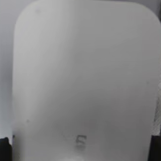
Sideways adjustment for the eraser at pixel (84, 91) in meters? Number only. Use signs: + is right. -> 0.003
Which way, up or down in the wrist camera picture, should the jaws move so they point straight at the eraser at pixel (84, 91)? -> up
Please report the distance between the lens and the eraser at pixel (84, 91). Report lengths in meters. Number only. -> 0.105
